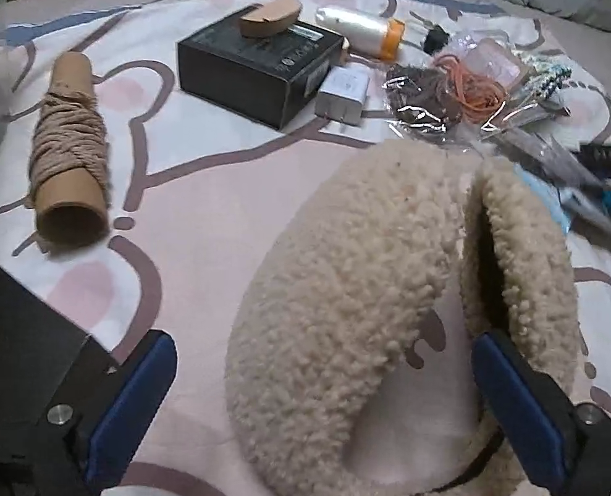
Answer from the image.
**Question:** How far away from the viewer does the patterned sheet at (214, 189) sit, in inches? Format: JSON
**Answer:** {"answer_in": 9}

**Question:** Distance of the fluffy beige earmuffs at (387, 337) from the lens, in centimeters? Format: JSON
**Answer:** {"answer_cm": 10}

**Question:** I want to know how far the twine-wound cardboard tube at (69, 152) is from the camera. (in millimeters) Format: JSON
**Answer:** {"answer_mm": 190}

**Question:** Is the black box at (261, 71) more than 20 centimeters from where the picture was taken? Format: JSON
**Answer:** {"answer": true}

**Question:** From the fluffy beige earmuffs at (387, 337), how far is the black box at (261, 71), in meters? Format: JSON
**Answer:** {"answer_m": 0.21}

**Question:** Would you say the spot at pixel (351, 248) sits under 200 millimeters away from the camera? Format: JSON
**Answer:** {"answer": true}

